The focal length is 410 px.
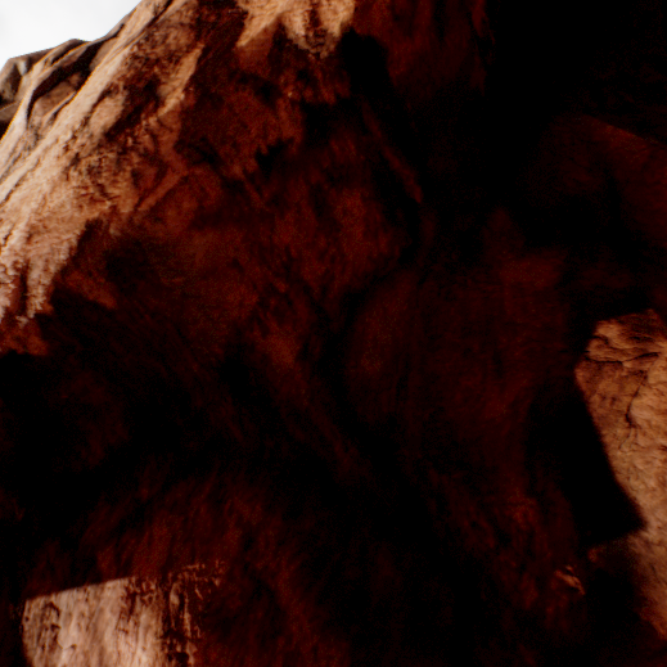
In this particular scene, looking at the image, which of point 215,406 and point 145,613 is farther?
point 215,406

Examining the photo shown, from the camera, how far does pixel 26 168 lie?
12.8ft

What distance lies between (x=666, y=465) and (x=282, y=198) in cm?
299

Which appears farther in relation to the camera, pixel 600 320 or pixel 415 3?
pixel 415 3

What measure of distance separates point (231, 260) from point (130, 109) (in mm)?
1604

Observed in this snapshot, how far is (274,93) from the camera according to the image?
3.11 m

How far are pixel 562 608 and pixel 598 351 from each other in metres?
1.51

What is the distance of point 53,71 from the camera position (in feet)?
21.0

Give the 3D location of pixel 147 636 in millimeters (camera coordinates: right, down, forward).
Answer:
(-1136, 1856, 2614)

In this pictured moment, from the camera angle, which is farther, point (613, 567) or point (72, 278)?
point (72, 278)

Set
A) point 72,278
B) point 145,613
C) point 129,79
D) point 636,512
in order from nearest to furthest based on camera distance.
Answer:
point 636,512
point 145,613
point 72,278
point 129,79

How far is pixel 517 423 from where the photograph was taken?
2.66 metres

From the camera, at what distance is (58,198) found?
10.7 ft

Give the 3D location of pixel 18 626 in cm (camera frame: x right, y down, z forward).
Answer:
(-222, 207, 305)

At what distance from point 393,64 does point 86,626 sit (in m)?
4.60

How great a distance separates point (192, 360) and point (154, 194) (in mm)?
1276

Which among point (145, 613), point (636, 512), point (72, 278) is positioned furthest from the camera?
point (72, 278)

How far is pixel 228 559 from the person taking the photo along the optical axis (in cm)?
277

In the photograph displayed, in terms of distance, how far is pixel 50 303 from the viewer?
3.07 m

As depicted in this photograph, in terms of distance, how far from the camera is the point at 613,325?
238 centimetres

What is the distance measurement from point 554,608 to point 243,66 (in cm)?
433

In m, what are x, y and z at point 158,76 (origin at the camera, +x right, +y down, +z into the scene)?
(-1.52, -2.26, 3.62)

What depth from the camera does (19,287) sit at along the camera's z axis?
3.15 m
